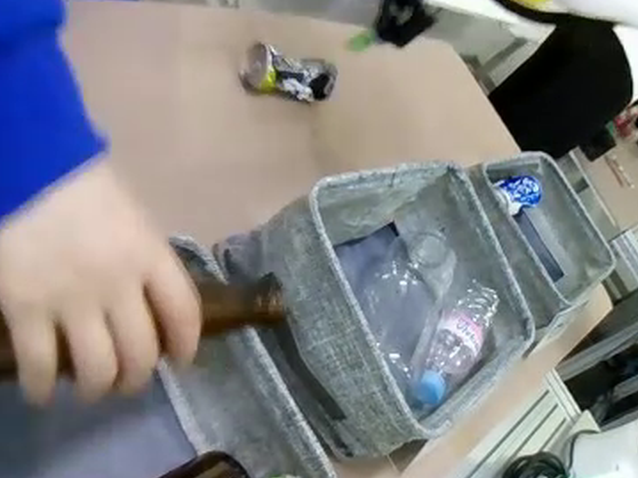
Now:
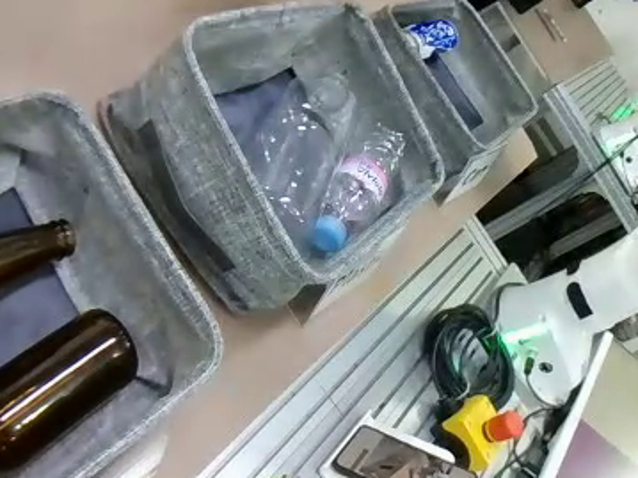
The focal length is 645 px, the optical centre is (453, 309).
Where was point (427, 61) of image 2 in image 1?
[515, 217]
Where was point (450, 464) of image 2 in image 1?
out of view
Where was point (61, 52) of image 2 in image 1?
[179, 192]
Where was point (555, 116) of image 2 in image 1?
[623, 262]
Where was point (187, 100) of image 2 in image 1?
[311, 258]
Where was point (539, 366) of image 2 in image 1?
out of view
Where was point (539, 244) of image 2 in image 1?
[604, 386]
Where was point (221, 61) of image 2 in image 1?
[335, 217]
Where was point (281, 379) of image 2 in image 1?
out of view
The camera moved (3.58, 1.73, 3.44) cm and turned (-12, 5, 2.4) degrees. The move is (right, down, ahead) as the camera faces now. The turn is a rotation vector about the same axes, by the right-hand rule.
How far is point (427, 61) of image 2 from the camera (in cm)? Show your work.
In image 1: (515, 217)
Lens distortion: too large to triangulate
Depth by eye ≈ 91.6 cm
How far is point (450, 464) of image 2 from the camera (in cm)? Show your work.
In image 1: out of view, so can't triangulate
Depth by eye ≈ 70.2 cm
